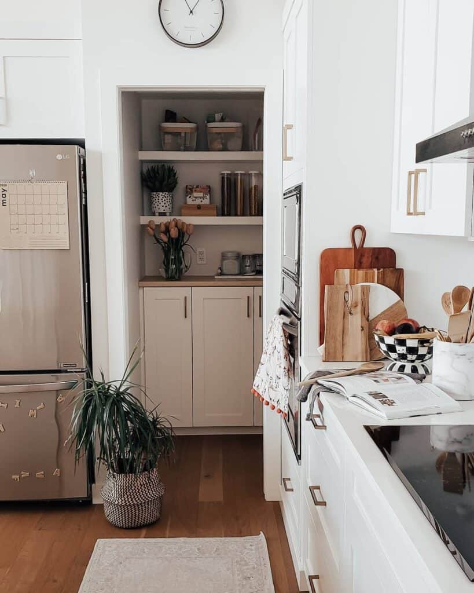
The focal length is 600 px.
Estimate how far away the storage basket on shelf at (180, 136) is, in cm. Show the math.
Edges: (160, 135), (197, 135)
Actual size across the line of sight ≈ 23.2 cm
Size in pixels = 197 - 160 = 37 px
Distance = focal length × actual size / size in pixels = 600 × 23.2 / 37 = 376.2 cm
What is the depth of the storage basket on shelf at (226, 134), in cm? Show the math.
Edges: (206, 136), (242, 136)
Actual size across the line of sight ≈ 22.9 cm
Size in pixels = 242 - 206 = 36 px
Distance = focal length × actual size / size in pixels = 600 × 22.9 / 36 = 381.7 cm
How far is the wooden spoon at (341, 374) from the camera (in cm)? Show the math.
Edges: (299, 382), (384, 365)
Actual size across the line of sight ≈ 26.4 cm
Size in pixels = √((384 - 299)² + (382 - 365)²) = 87 px
Distance = focal length × actual size / size in pixels = 600 × 26.4 / 87 = 182.1 cm
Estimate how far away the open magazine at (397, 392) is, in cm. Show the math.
Edges: (318, 379), (459, 409)
Actual size across the line of sight ≈ 37.7 cm
Size in pixels = √((459 - 318)² + (409 - 379)²) = 144 px
Distance = focal length × actual size / size in pixels = 600 × 37.7 / 144 = 157.1 cm
